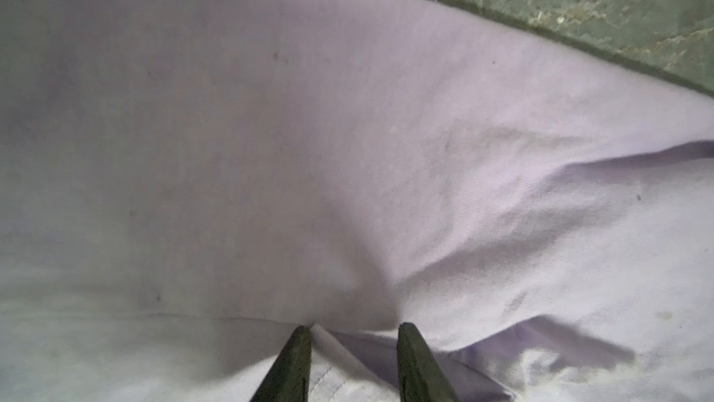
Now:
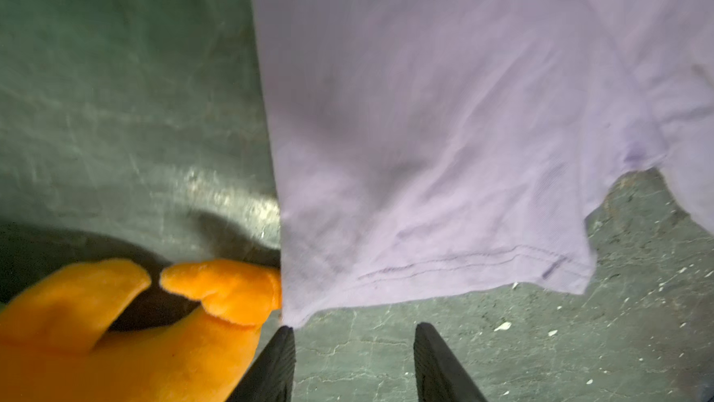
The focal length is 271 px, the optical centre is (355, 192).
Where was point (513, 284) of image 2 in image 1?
out of view
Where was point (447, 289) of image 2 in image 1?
out of view
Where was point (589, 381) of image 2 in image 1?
out of view
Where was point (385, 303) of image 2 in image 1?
out of view
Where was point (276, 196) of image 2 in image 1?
out of view
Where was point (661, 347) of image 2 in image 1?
out of view
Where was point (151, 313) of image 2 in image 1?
out of view
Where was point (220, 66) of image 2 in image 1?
out of view
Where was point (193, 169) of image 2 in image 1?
out of view
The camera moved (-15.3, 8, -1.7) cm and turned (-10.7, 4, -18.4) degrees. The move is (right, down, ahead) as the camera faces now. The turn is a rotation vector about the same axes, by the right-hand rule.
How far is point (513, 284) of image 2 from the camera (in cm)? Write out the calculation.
Same point in image 1: out of view, so can't triangulate
Depth by eye ~ 17.9 cm
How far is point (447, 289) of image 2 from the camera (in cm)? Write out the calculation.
Same point in image 1: out of view, so can't triangulate
Depth by eye ~ 16.9 cm
